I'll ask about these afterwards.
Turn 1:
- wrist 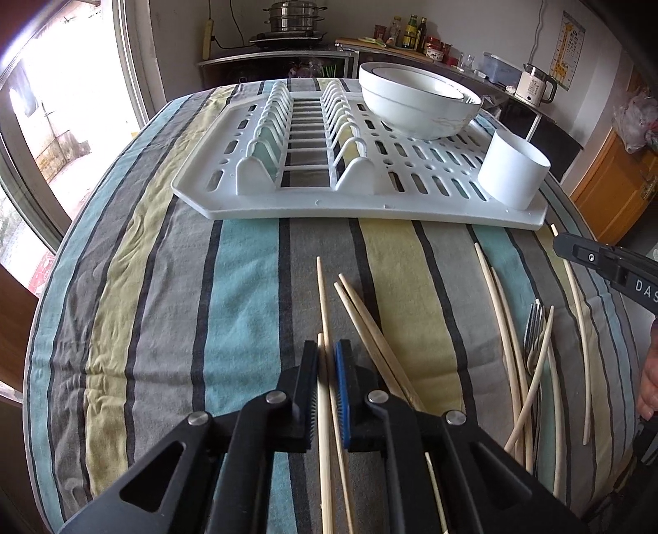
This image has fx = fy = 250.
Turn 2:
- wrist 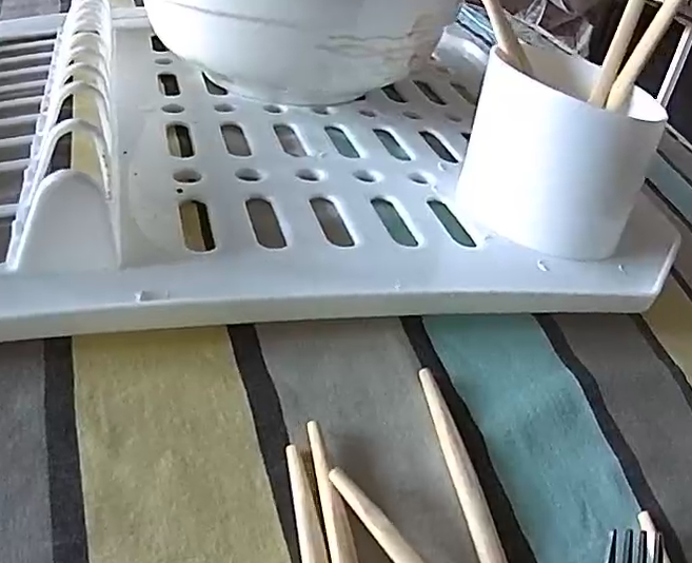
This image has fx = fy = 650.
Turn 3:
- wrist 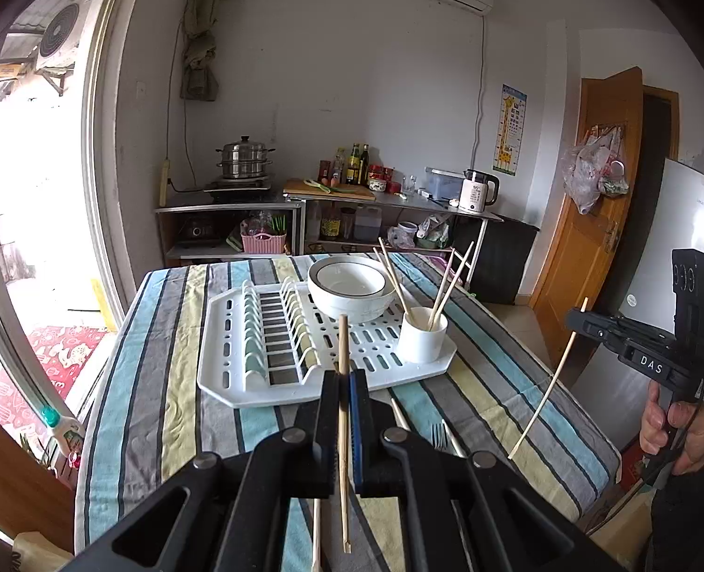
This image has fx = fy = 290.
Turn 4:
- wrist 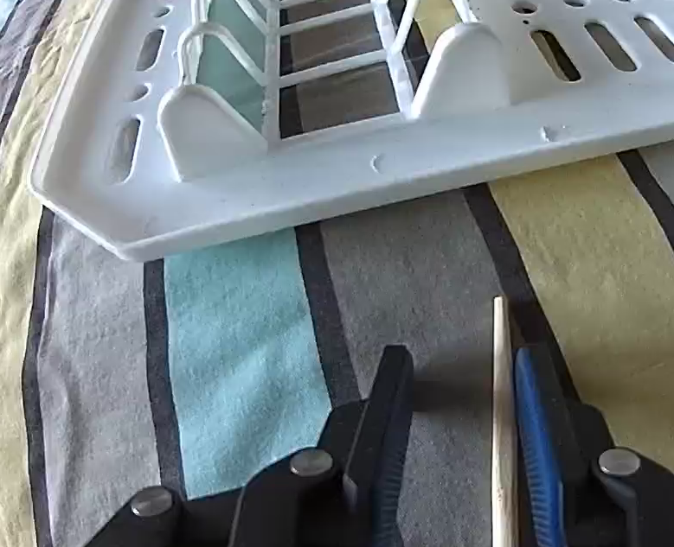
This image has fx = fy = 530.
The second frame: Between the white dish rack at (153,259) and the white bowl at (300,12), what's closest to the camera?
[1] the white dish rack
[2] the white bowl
[1]
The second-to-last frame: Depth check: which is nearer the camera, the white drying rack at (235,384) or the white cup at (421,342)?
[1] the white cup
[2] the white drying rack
[2]
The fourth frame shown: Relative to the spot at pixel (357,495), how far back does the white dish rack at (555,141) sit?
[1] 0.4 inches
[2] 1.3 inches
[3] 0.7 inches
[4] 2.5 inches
[4]
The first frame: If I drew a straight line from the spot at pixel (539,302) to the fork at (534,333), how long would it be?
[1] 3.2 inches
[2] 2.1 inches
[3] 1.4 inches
[3]
